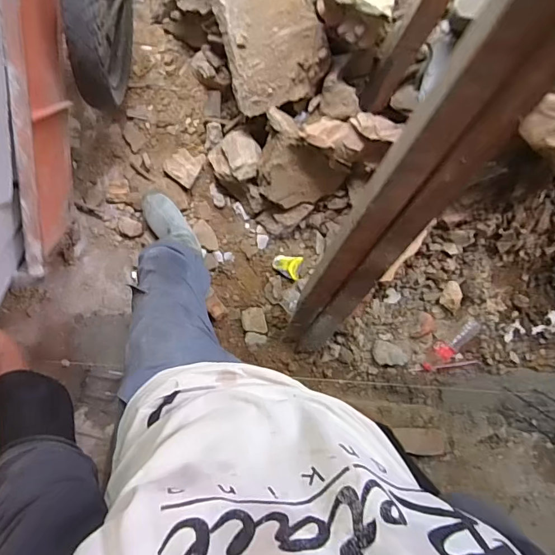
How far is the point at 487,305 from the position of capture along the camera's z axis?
5.084 ft

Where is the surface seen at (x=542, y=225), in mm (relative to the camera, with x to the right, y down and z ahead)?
(770, -155, 1420)

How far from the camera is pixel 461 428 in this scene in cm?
156.7

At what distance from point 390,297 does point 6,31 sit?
125.6 cm

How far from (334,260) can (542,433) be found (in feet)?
3.45

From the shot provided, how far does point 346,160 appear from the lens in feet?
3.85

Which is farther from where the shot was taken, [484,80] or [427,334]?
[427,334]

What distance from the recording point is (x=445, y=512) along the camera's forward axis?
0.34 metres

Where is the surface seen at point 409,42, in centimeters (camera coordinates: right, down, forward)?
(27.3, -50.7, 97.8)

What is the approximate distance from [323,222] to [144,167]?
0.58m

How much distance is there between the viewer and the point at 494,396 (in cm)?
156.9

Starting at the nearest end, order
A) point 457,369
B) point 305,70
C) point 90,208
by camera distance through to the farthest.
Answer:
1. point 305,70
2. point 90,208
3. point 457,369

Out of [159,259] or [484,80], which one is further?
[159,259]

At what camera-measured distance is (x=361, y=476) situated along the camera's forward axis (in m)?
0.32

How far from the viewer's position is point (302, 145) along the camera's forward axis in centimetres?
111.1

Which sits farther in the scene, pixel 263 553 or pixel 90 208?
pixel 90 208

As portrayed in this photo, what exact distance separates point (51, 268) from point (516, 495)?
1.76 m

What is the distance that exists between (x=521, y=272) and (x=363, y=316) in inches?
21.21

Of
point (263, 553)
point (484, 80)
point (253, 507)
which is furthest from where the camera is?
point (484, 80)

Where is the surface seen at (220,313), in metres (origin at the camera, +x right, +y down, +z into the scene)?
(-0.189, 0.111, 1.332)

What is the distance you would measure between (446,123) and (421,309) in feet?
2.91

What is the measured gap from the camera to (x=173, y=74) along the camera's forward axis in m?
1.24

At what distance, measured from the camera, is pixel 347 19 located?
935mm
